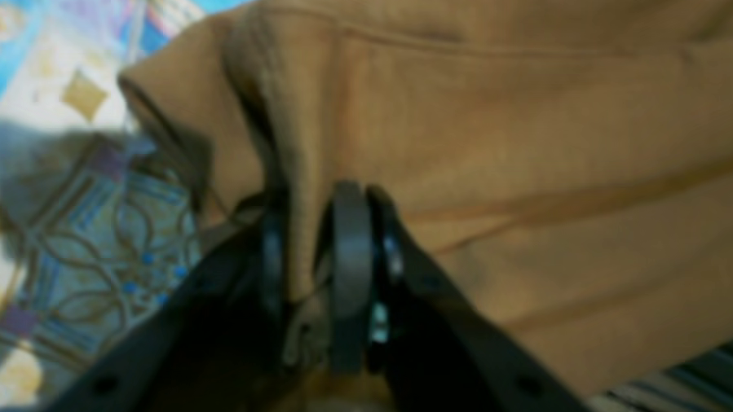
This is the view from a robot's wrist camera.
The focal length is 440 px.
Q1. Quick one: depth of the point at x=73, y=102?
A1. 8.8 centimetres.

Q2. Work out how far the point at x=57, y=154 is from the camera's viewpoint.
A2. 8.9 centimetres.

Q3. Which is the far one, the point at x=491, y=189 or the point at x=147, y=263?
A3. The point at x=491, y=189.

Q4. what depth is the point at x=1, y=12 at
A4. 8.1 centimetres.

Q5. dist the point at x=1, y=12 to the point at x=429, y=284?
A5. 9.6 centimetres.

